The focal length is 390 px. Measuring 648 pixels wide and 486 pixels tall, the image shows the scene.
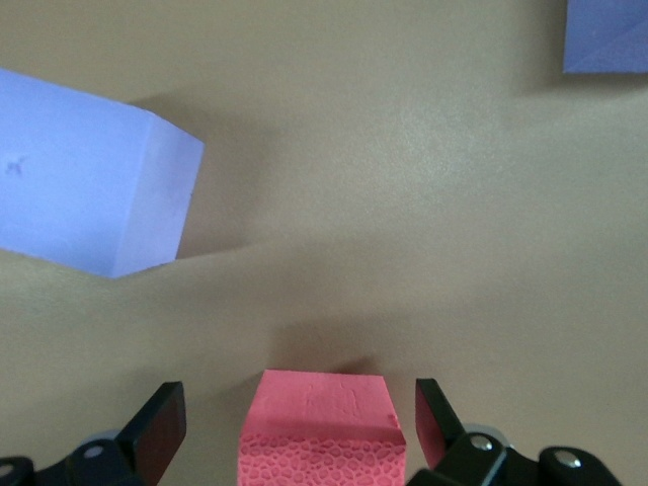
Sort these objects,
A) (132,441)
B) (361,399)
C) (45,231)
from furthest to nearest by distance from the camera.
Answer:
(361,399), (45,231), (132,441)

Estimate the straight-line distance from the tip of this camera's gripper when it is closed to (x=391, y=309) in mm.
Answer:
60

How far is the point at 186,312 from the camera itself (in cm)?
19.4

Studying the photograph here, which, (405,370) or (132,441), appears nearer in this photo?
(132,441)

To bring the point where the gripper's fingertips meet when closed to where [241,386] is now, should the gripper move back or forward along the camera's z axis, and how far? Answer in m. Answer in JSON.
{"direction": "forward", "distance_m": 0.033}

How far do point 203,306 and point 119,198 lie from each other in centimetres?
7.8

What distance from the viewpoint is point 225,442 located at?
198 mm

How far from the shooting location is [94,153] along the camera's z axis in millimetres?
131

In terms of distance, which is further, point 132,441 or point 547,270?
point 547,270

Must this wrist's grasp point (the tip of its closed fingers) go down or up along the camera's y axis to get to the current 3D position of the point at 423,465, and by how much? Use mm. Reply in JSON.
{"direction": "down", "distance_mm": 54}

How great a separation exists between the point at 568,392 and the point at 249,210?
0.185 meters

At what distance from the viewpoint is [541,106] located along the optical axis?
18.8 centimetres

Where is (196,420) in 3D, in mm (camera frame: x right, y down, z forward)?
(-66, 89, 198)

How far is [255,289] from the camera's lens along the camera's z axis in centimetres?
19.4

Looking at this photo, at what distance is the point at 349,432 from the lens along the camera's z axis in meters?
0.139

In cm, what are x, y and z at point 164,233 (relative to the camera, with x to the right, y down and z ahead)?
(-7.0, -0.5, 17.0)

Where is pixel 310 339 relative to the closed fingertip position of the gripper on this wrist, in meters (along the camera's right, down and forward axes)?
(0.003, -0.012, 0.032)

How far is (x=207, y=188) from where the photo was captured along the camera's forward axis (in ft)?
0.625

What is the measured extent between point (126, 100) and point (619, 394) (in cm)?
28.6

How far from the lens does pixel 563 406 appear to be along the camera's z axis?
7.79 inches

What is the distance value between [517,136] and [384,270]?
0.303ft

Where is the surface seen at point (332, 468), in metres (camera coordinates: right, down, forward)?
(0.002, 0.078, 0.136)

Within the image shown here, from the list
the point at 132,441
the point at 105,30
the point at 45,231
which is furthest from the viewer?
the point at 105,30

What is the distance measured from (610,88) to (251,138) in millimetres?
175

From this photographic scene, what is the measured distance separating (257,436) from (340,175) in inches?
4.67

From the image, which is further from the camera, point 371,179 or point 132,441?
point 371,179

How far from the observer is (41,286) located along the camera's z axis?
0.635 ft
